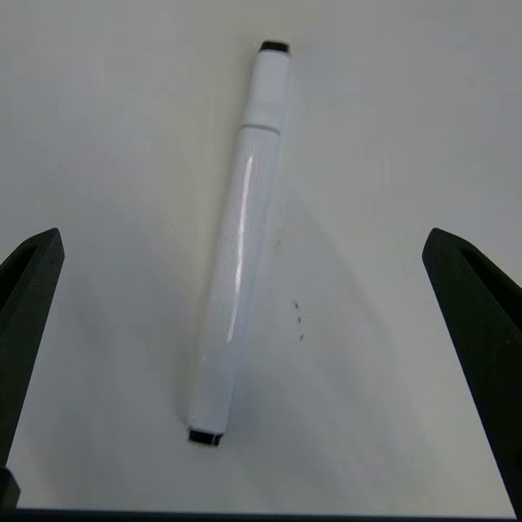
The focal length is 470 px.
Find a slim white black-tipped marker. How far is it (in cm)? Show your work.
Pixel: (241, 254)
Endpoints: (218, 238), (263, 247)
Size in the image = √((263 - 218)² + (247 - 238)²) = 46 px
Real size ≈ 2.0 cm
Distance = focal length × real size / size in the image = 470 × 2.0 / 46 = 20.4 cm
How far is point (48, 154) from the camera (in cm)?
20.6
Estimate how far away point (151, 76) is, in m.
0.217
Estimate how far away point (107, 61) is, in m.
0.219
